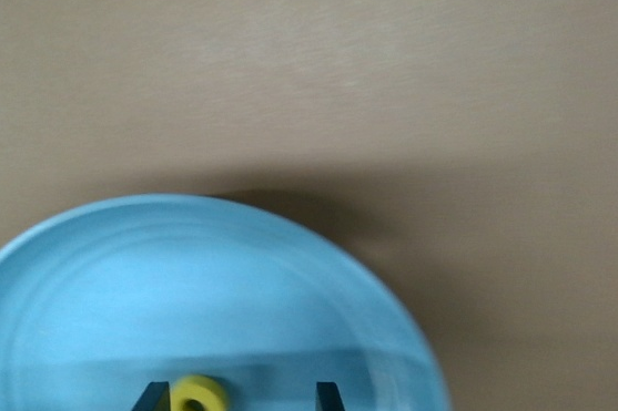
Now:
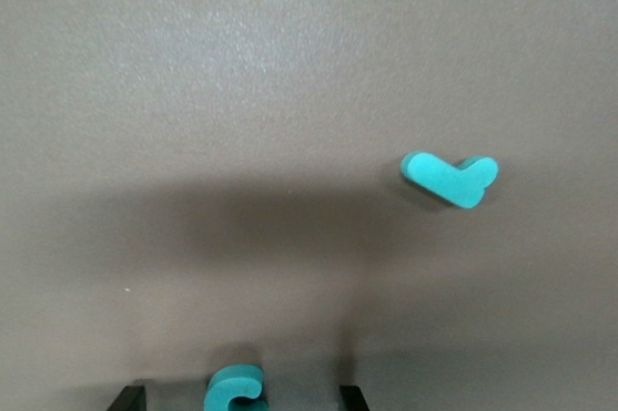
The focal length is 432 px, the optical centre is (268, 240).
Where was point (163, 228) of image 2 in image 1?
out of view
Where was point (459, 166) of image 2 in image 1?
out of view
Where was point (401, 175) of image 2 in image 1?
out of view
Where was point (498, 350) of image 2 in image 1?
out of view
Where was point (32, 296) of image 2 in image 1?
out of view
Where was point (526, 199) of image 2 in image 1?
out of view
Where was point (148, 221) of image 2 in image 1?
out of view
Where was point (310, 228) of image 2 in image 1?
out of view
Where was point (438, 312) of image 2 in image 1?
out of view
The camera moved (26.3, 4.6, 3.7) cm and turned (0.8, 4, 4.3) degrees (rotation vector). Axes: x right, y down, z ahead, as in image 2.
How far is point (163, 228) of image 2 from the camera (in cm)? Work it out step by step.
Same point in image 1: out of view, so can't triangulate
Depth by eye ≈ 13.9 cm
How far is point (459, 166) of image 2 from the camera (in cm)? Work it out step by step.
Same point in image 1: out of view, so can't triangulate
Depth by eye ≈ 13.4 cm
